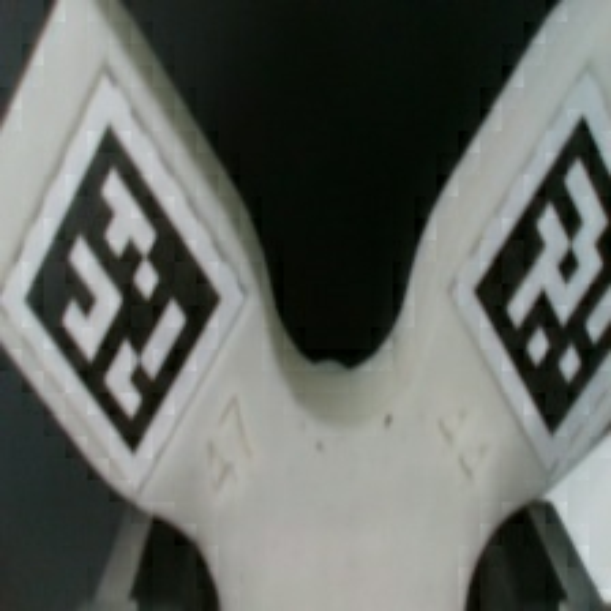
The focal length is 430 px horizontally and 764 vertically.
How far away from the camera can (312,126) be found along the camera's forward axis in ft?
0.32

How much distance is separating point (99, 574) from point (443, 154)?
4.17 inches

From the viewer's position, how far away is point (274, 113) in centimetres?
9.6

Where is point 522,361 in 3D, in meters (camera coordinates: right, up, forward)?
(0.032, -0.005, 0.064)

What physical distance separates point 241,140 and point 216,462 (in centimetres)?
4.6

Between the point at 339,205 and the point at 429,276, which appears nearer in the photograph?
the point at 429,276

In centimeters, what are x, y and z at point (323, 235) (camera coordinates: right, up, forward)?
(0.3, 0.9, 10.2)

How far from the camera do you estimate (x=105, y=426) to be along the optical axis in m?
0.06

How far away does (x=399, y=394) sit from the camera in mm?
66

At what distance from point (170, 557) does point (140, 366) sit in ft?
0.06

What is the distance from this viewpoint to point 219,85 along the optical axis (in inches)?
3.73

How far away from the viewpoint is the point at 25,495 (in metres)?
0.11

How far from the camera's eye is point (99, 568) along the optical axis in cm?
11.3

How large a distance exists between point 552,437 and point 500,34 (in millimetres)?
55

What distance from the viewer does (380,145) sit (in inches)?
3.93

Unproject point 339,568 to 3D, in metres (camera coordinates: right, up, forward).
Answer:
(0.005, -0.025, 0.072)

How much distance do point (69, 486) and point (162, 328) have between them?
6.6cm

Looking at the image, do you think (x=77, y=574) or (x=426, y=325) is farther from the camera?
(x=77, y=574)

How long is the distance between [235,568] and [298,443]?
0.02 metres

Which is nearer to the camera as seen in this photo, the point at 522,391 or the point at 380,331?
the point at 522,391

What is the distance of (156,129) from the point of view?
0.06m
